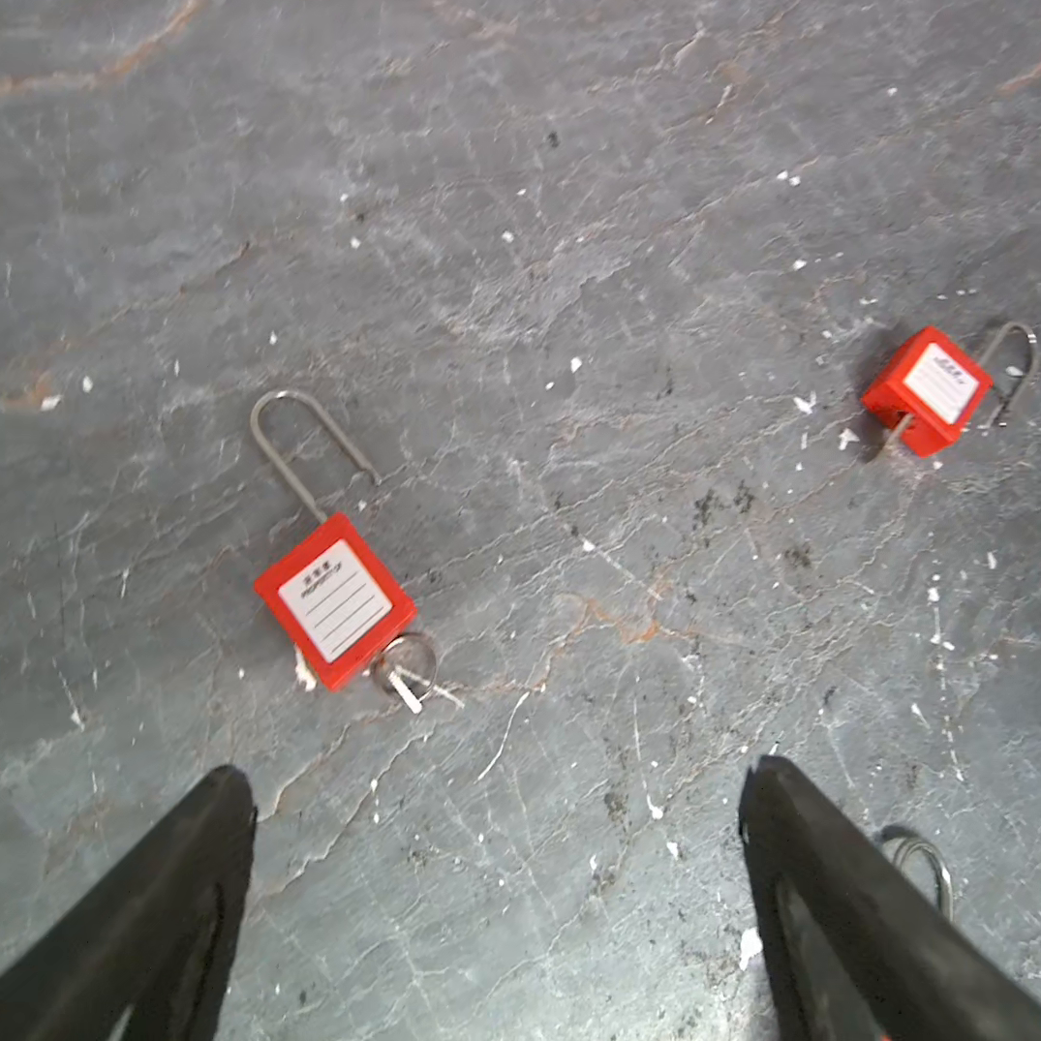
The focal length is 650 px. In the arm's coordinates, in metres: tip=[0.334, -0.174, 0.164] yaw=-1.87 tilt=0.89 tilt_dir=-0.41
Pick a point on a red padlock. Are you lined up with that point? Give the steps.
Red padlock: at (925, 397)
Where the gripper would land, going straight down: (436, 772)
Gap right in the picture ≈ 0.216 m
Gap up in the picture ≈ 0.142 m
Picture right, in the arm's axes = (cos(yaw), sin(yaw)) = (cos(-1.87), sin(-1.87)) = (-0.295, -0.956)
Picture up, in the arm's axes = (-sin(yaw), cos(yaw)) = (0.956, -0.295)
Move = gap right × picture right + gap up × picture up = 0.216 × (-0.295, -0.956) + 0.142 × (0.956, -0.295) = (0.072, -0.248) m
Target = tip + move = (0.334, -0.174) + (0.072, -0.248) = (0.406, -0.422) m
Distance to move = √(0.072² + (-0.248)²) = 0.258 m
Lined up (within 0.02 m)? 0.258 ≥ 0.02, so no
